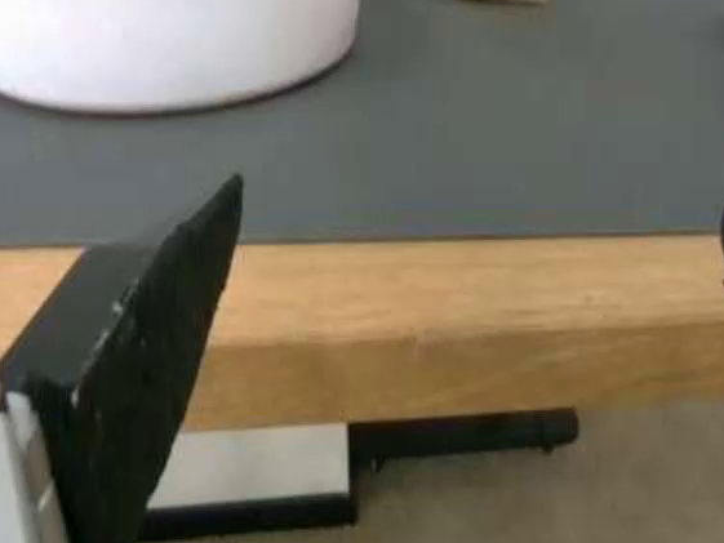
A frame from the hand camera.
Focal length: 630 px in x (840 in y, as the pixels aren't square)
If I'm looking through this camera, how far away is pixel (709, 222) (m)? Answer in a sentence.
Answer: I'd estimate 0.200 metres.
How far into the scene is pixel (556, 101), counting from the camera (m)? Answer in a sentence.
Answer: Its depth is about 0.281 metres.
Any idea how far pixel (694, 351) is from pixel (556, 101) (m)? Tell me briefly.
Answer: Estimated: 0.137 metres.
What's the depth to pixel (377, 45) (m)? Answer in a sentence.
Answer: I'd say 0.339 metres.
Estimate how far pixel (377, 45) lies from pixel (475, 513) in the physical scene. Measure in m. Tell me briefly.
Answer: About 0.895 metres, straight-line.
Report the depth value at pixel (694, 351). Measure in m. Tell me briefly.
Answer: Approximately 0.168 metres.
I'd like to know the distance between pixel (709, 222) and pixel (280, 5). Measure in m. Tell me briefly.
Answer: About 0.175 metres, straight-line.
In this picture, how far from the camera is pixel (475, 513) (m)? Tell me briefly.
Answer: About 1.110 metres.
